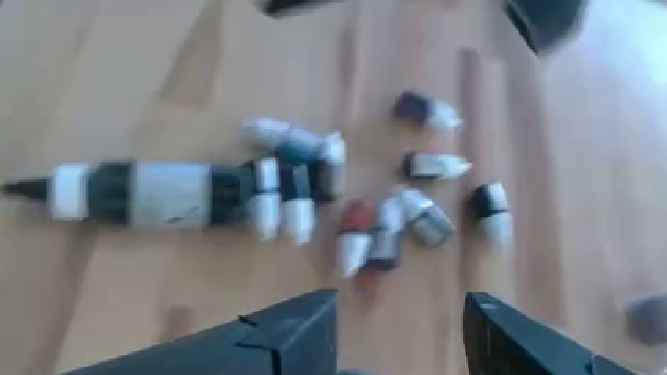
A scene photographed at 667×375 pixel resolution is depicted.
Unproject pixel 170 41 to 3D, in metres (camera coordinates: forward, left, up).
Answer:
(0.356, 0.109, 0.098)

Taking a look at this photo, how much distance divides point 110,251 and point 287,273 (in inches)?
3.91

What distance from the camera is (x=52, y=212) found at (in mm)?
283

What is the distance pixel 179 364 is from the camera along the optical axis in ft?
0.197

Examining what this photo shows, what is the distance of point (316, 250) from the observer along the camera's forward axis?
31.9 centimetres

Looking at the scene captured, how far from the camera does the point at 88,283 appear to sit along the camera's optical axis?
273 mm

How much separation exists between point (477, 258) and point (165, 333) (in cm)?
21.0

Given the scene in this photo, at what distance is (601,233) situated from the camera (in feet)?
1.297

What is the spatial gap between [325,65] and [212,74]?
84mm

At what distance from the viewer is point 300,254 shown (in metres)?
0.314

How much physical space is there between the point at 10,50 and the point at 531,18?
0.301 meters

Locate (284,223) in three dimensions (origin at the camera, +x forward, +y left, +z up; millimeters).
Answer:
(312, 29, -23)

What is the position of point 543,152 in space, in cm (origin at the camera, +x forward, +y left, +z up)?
(41.5, -17.4, 2.8)

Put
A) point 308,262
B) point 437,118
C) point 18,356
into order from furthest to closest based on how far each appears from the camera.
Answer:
point 437,118
point 308,262
point 18,356

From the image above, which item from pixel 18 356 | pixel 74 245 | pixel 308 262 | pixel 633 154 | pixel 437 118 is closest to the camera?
pixel 18 356

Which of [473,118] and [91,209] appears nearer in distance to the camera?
[91,209]

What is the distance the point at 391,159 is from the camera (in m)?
0.366

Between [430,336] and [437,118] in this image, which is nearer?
[430,336]

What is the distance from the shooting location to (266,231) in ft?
0.991

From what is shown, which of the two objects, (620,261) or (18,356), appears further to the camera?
(620,261)

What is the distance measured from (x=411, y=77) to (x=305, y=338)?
0.353 m

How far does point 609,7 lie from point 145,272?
1.730 feet

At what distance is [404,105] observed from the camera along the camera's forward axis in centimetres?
37.8
